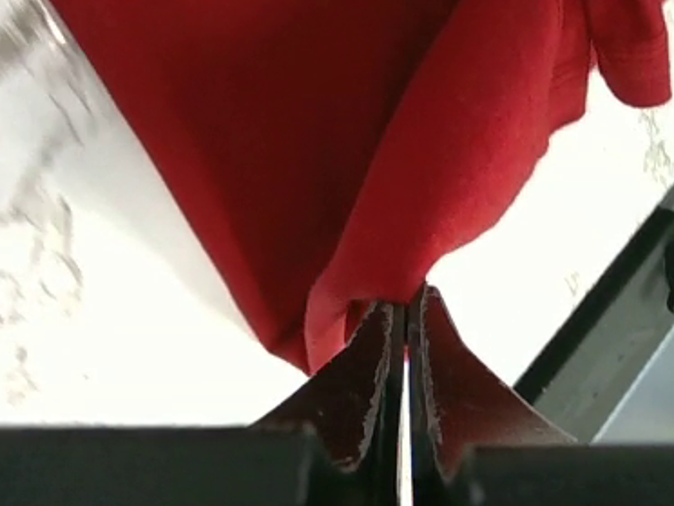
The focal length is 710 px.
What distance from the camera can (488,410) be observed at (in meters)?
0.084

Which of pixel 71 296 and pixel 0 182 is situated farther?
pixel 71 296

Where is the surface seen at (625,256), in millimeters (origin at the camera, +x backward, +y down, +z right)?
(-459, 3, 194)

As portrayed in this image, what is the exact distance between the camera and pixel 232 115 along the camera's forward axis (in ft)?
0.664

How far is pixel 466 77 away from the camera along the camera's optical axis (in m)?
0.167

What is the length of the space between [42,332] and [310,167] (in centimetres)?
9.0

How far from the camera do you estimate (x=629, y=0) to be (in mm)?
187

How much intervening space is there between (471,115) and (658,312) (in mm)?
432

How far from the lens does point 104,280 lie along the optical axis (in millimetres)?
203

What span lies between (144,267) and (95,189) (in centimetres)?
2.9

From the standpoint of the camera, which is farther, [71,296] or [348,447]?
[71,296]

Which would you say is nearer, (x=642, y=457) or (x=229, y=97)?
(x=642, y=457)

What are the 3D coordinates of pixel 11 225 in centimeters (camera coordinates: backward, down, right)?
(-18.0, -0.7, -7.8)

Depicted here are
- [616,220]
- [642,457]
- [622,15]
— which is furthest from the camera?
[616,220]

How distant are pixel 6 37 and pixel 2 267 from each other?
0.183ft

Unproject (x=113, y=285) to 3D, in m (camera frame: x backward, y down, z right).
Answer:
(-0.206, 0.009, -0.062)

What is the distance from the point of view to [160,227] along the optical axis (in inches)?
8.18

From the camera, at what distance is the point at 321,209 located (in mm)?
239

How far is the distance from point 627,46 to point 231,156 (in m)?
0.120

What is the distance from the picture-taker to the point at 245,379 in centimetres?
25.5

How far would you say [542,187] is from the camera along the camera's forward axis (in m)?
0.345

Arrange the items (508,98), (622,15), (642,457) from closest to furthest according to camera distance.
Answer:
(642,457), (508,98), (622,15)

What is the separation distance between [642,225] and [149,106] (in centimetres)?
37.3
